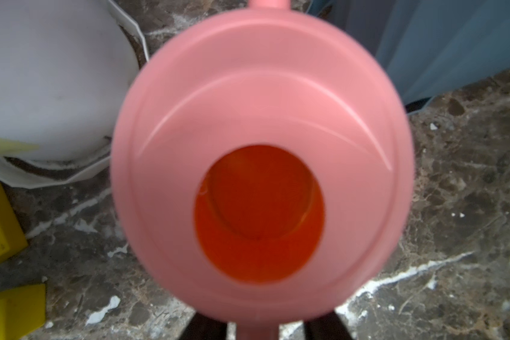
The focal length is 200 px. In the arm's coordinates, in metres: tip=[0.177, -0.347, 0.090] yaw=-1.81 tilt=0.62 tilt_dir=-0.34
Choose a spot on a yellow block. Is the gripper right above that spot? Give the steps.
Yellow block: pixel (24, 305)
Going straight down, the gripper lands at: (258, 252)
Offset right in the image ~ -0.175 m
Offset up in the image ~ -0.032 m
Image right, in the arm's axes = (cos(yaw), sin(yaw)) = (cos(-1.81), sin(-1.81)) = (-0.237, -0.972)
Image up, in the arm's axes = (-sin(yaw), cos(yaw)) = (0.972, -0.237)
Move = offset right * image right + offset up * image up = -0.175 * (-0.237, -0.972) + (-0.032) * (0.972, -0.237) = (0.010, 0.178) m
Goal = tip + move = (0.177, -0.347) + (0.010, 0.178) = (0.187, -0.169) m
Length of the move = sqrt(0.010**2 + 0.178**2) = 0.178 m
Lined up (within 0.02 m)? 0.178 >= 0.02, so no
